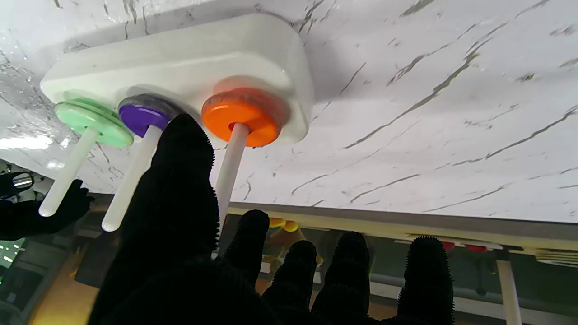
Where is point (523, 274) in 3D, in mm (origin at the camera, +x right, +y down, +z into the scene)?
(476, 204, 473)

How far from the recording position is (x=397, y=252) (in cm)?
56.0

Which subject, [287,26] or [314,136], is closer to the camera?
[287,26]

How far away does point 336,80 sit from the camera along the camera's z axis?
0.17 metres

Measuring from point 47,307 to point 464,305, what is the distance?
1284mm

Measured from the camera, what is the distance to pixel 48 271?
0.96 meters

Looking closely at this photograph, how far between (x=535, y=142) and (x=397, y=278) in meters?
0.45

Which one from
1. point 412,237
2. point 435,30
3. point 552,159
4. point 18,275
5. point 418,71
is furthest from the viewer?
point 18,275

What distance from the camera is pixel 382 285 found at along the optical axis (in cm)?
54.1

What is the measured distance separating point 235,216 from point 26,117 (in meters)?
0.53

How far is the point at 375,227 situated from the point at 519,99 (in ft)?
1.60

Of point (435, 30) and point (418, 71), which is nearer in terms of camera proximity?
point (435, 30)

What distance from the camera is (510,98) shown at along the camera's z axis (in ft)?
0.49

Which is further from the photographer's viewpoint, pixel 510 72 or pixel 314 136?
pixel 314 136

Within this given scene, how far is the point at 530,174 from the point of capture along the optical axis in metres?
0.21

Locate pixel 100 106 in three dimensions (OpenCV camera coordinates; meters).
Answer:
(-0.141, -0.050, 0.194)

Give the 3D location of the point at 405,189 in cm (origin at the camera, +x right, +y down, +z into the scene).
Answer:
(14.6, 2.3, 28.5)

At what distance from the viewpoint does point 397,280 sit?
0.54 m

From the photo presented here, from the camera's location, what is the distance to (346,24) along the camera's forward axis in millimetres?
131

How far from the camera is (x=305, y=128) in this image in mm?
161

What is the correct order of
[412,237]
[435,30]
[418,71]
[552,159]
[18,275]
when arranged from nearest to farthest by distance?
[435,30], [418,71], [552,159], [412,237], [18,275]

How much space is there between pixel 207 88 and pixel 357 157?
162 mm

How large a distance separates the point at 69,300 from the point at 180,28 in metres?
1.11
